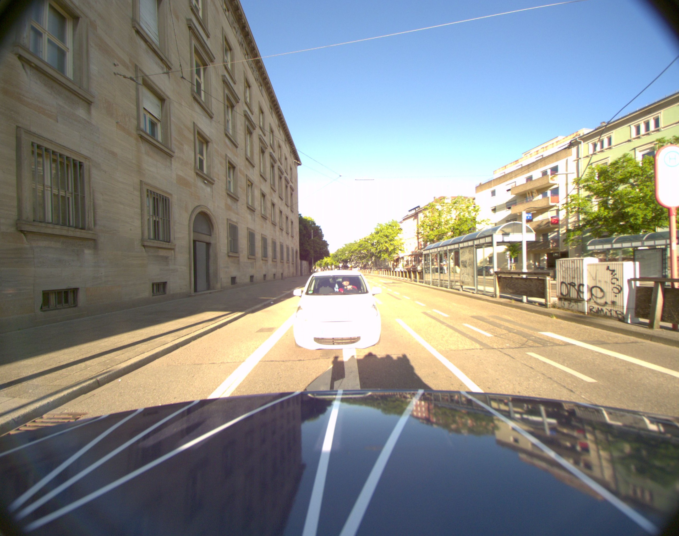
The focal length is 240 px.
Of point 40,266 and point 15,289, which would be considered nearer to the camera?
point 15,289

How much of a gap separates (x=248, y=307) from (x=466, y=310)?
8.59m

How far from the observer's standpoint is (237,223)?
17.1 metres

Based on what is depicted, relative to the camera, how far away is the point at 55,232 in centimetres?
623

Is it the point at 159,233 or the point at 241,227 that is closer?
the point at 159,233

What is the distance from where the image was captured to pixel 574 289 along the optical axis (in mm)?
6342

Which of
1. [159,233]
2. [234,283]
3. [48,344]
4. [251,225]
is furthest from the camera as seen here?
[251,225]

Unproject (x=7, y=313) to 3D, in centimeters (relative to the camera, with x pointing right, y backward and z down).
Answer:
(-743, -531, 95)

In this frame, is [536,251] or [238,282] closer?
[238,282]

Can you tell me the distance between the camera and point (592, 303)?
231 inches

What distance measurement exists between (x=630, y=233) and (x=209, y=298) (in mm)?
32754

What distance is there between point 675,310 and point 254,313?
1077 centimetres

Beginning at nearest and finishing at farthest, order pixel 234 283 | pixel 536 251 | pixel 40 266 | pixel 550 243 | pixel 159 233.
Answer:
pixel 40 266
pixel 159 233
pixel 234 283
pixel 550 243
pixel 536 251

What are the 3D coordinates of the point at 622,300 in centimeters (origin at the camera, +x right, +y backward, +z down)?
(618, -523, 66)

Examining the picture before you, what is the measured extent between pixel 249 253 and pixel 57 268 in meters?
12.9

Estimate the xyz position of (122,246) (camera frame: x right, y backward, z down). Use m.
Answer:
(-7.42, -8.11, -0.84)

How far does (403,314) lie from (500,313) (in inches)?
121

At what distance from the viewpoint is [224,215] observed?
1509cm

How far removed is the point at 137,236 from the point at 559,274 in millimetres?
13788

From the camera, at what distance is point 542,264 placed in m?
32.3

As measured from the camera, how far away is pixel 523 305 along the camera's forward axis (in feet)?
26.8

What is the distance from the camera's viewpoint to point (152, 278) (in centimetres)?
936

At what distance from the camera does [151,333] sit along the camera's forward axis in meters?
6.03
